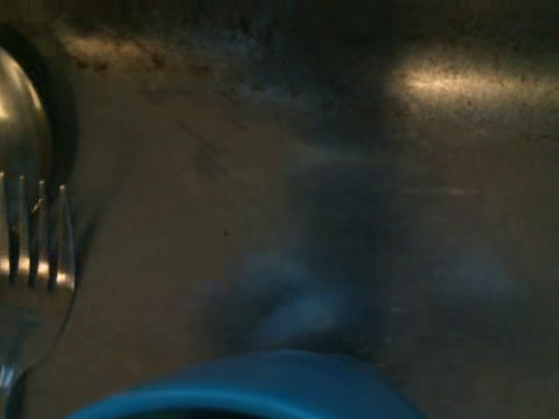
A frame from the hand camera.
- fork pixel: (x=35, y=240)
